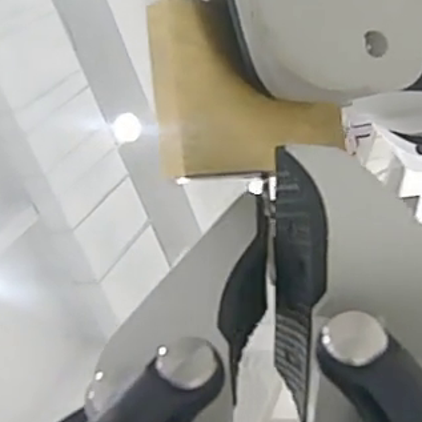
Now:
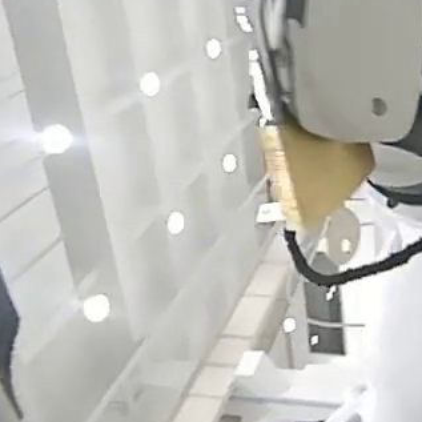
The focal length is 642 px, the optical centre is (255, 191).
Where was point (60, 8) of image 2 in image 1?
out of view
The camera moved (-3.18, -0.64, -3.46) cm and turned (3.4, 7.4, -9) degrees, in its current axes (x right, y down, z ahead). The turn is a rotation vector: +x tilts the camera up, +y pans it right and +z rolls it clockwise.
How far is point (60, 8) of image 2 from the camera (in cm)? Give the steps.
Same point in image 1: out of view, so can't triangulate
Depth by eye ≈ 497.9 cm
